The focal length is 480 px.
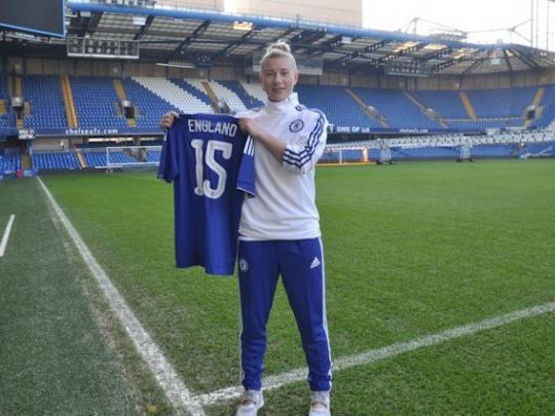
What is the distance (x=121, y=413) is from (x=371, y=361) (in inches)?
63.0

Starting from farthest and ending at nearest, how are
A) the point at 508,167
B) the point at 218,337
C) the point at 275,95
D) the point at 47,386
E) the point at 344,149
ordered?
the point at 344,149 → the point at 508,167 → the point at 218,337 → the point at 47,386 → the point at 275,95

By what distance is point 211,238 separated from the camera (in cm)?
266

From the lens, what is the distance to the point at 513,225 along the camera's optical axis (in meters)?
8.15

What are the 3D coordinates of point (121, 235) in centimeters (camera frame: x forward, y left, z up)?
(846, 274, -49)

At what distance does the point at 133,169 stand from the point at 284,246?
3567 centimetres

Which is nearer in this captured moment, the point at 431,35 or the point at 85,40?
the point at 85,40

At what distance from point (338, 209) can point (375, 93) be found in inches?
1765

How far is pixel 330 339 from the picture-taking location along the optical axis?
3.60 m

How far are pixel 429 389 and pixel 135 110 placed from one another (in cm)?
4023

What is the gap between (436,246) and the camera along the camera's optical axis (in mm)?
6763

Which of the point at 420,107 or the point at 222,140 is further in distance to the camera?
the point at 420,107

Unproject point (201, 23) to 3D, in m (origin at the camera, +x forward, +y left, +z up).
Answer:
(34.96, 5.49, 13.43)

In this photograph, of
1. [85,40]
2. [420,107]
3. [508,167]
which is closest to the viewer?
[508,167]

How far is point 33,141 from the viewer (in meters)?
36.6

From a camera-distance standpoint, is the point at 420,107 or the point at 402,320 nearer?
the point at 402,320

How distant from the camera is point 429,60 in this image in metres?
48.5

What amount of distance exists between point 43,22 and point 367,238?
15919 mm

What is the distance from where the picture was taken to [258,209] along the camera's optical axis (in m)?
2.53

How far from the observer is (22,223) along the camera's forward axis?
1039cm

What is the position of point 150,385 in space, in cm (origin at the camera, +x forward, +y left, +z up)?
(297, 79, -110)

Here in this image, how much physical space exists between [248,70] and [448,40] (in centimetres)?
1834

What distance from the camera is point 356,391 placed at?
2.86m
